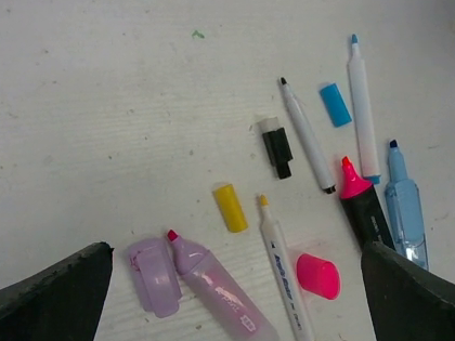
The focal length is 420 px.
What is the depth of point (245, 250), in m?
0.281
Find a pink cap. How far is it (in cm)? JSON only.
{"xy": [317, 275], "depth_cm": 27.2}
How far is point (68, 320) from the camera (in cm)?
11.2
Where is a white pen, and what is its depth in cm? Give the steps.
Pixel: (322, 172)
Opposite edges: (282, 78), (331, 192)
Size in pixels = sqrt((331 - 282)^2 + (192 - 78)^2) = 124 px
Real size ≈ 8.7 cm
Distance from the camera = focal length * real size / size in pixels = 420 * 8.7 / 124 = 29.5 cm
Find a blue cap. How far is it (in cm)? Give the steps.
Pixel: (332, 97)
Opposite edges: (326, 85), (344, 125)
Size in pixels = sqrt((344 - 326)^2 + (125 - 85)^2) = 44 px
Real size ≈ 3.1 cm
Distance from the camera = focal length * real size / size in pixels = 420 * 3.1 / 44 = 29.6 cm
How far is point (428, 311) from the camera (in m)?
0.095
